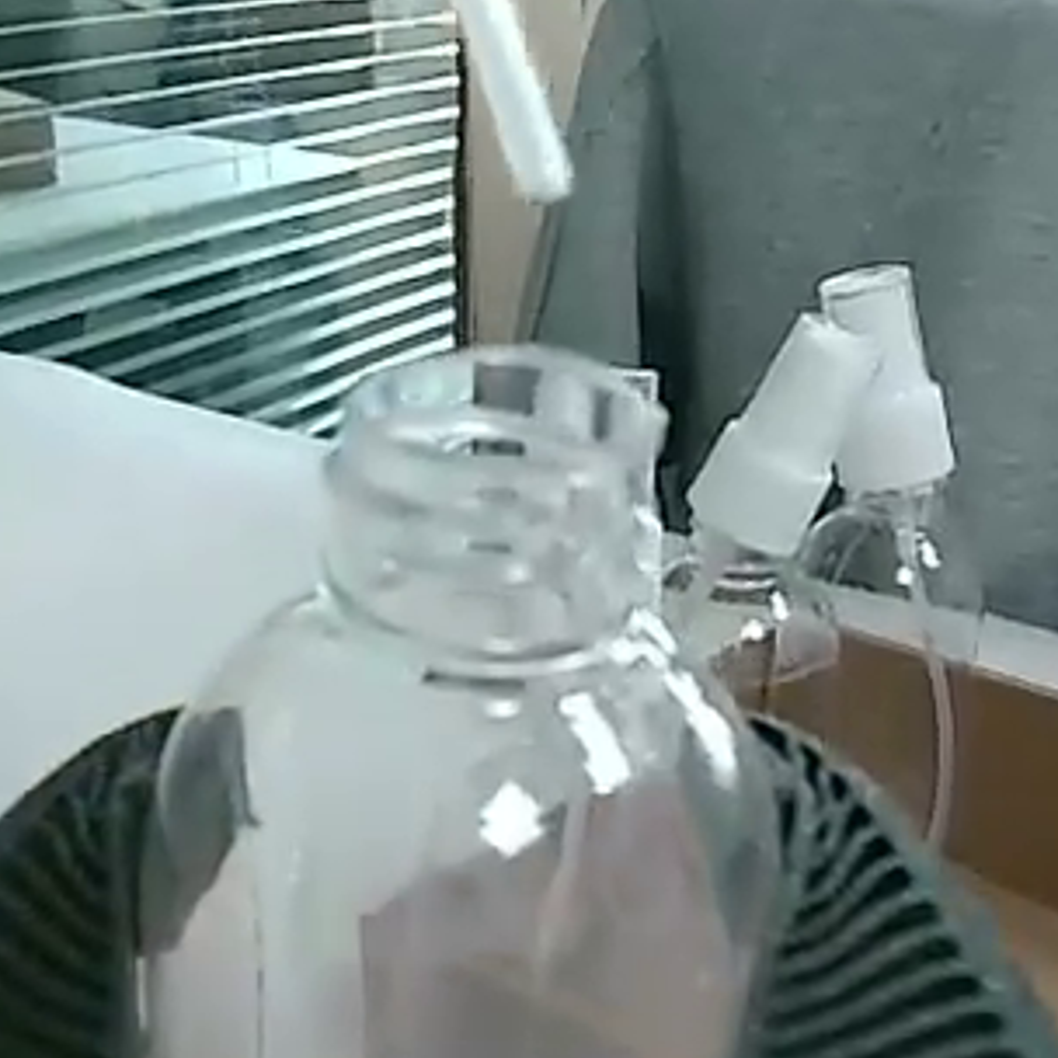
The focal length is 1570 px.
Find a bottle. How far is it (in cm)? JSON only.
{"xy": [457, 885], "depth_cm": 10.5}
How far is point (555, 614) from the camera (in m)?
0.102
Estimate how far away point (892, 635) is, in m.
0.317
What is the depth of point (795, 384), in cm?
27.6
